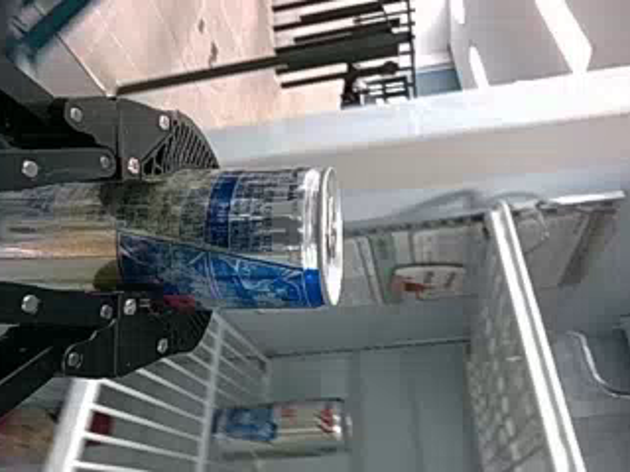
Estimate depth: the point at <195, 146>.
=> 18.0 cm
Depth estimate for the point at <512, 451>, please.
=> 33.4 cm
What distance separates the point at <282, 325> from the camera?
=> 52.1 cm
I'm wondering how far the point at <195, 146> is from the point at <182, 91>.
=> 152.7 cm
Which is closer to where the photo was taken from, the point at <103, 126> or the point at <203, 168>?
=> the point at <103, 126>
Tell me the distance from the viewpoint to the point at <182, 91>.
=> 156.6 cm
